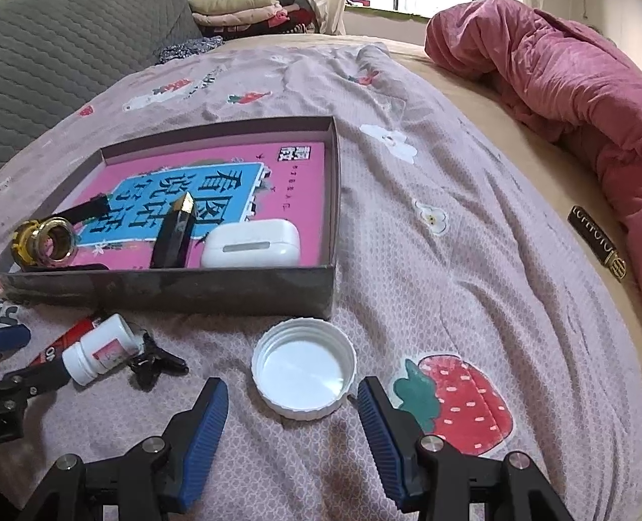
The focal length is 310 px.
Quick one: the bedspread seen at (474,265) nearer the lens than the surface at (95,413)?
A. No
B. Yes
A.

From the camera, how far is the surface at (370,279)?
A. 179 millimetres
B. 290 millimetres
A.

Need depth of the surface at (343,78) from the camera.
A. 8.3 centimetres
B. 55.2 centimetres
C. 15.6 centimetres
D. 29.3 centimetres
B.

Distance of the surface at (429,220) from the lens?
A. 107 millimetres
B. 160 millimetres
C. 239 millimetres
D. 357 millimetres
C.

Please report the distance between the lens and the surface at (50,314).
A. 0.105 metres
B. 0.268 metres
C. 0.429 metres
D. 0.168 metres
D.

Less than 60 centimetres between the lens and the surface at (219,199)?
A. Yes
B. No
A.

